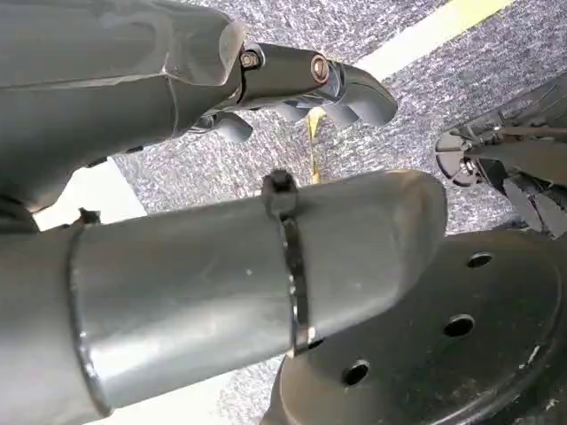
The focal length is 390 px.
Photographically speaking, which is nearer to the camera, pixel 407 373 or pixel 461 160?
pixel 407 373

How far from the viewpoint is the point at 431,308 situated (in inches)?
4.10

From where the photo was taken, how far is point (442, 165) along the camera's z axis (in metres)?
0.535

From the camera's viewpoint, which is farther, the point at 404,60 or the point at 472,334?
the point at 404,60

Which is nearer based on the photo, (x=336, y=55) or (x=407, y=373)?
(x=407, y=373)

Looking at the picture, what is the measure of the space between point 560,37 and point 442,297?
450 mm

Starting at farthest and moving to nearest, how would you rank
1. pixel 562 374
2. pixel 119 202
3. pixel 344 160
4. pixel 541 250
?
pixel 119 202 > pixel 344 160 > pixel 541 250 > pixel 562 374

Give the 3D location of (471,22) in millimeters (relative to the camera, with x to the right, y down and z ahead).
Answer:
(224, -227, 452)

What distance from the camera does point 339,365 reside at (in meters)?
0.107

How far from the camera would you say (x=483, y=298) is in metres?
0.097

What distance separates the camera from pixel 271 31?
23.90 inches

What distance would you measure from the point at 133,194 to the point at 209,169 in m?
0.348

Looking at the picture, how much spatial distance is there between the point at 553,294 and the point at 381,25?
508 mm

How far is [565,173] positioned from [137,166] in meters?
0.961

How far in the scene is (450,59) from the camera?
18.95 inches

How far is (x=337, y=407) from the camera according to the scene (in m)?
0.096

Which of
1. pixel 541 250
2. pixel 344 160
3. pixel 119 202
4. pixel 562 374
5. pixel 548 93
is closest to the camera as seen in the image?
pixel 562 374

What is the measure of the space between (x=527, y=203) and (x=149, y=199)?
95.4cm

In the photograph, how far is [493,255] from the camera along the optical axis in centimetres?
11.1

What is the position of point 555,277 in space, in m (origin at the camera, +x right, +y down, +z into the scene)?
(0.067, 0.016, 0.093)

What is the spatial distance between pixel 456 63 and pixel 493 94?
0.060m

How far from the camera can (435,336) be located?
0.095 metres

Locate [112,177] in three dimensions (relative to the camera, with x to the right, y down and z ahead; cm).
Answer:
(-47.4, -9.7, 107.7)
